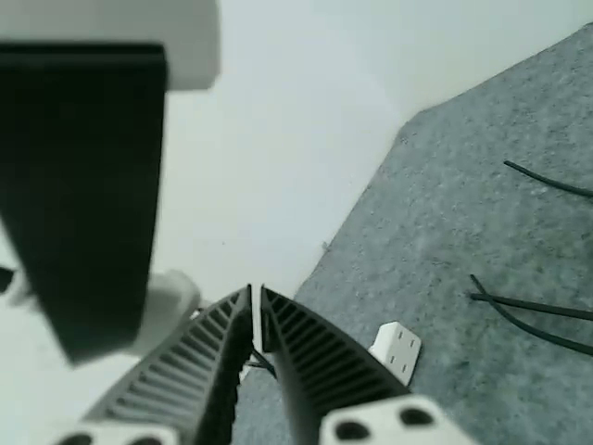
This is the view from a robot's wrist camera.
(1) If I'm looking through this camera, how far away is the small white holed block at (x=397, y=347), in m? No need to be exact.
Solution: 0.32 m
(2) which one closer to camera, the spot at pixel (x=504, y=66) or the spot at pixel (x=512, y=124)?
Solution: the spot at pixel (x=512, y=124)
(3) What's the range from the camera to the spot at pixel (x=421, y=171), in m? No need to be exact.
Solution: 0.59 m
(4) distance from camera to the spot at pixel (x=461, y=45), in m? No need to be exact.
Solution: 0.62 m
(5) does the spot at pixel (x=319, y=382) sit further than 0.2 m away from the lens
Reply YES or NO.
Solution: NO
(6) Please determine how far apart the small white holed block at (x=397, y=347) and the spot at pixel (x=421, y=171) are. (Unit: m) No need to be exact.
Solution: 0.33 m
